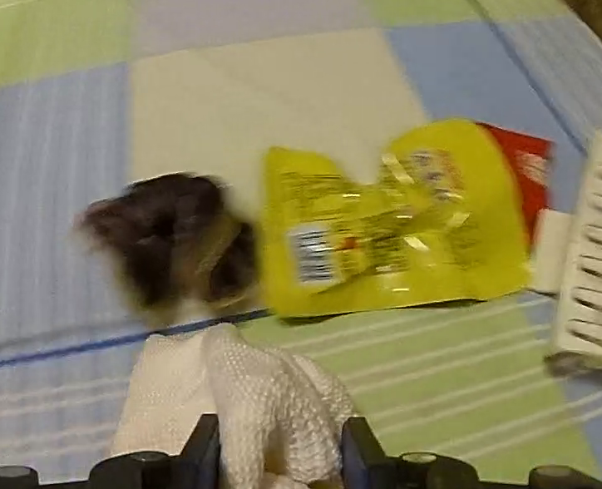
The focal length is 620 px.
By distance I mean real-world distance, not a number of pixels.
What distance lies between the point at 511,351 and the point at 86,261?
6.79 inches

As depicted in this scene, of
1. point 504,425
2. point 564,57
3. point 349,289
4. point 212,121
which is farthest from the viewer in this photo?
point 564,57

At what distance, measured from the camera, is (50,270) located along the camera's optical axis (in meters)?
0.24

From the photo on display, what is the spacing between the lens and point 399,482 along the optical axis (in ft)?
0.34

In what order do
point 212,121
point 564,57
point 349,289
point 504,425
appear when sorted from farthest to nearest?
1. point 564,57
2. point 212,121
3. point 349,289
4. point 504,425

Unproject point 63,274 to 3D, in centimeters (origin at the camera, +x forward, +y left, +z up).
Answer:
(23.9, 9.6, -1.2)

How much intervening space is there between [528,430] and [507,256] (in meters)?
0.07

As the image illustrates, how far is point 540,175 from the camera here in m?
0.26

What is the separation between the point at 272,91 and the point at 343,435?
214mm

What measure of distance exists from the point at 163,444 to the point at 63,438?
84mm

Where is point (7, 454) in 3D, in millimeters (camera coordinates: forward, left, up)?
(192, 103, -73)

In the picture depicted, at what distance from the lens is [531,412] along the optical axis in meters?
0.21

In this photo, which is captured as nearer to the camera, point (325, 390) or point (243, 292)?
point (325, 390)

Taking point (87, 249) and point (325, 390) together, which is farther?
point (87, 249)

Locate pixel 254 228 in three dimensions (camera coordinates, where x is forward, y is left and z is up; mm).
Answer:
(240, 18, 6)

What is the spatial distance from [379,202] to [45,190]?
14.9cm

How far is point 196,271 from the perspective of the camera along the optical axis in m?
0.21

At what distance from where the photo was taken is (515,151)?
0.26 m

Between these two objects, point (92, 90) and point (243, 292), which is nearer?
point (243, 292)

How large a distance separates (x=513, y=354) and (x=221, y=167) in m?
0.15

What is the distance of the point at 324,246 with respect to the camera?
0.24 meters

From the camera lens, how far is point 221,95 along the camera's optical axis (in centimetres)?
30.9

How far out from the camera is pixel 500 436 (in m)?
0.20
